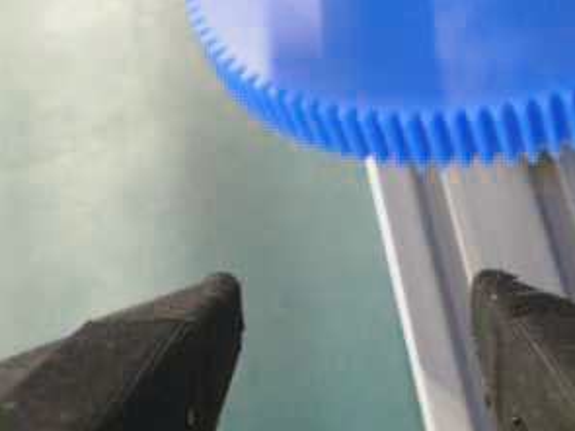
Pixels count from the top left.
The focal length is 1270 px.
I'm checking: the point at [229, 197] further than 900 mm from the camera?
No

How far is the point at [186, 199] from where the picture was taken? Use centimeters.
37.8

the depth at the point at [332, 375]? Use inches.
13.2

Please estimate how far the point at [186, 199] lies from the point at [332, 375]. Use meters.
0.076

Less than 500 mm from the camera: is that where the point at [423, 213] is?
Yes

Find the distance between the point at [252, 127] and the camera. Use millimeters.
388

